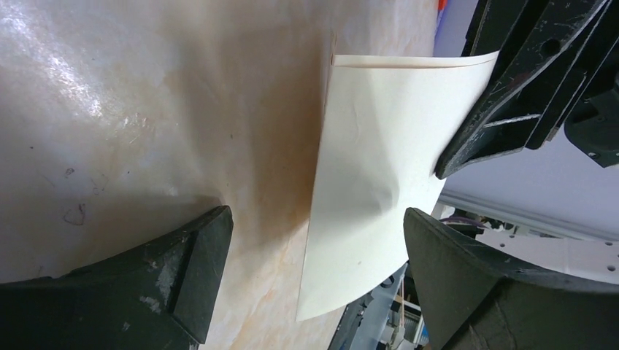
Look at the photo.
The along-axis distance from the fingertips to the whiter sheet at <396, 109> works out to 1.9 centimetres.
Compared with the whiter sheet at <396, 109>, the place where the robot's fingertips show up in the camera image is lower.
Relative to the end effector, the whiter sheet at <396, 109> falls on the right.
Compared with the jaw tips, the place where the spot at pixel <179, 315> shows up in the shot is lower.
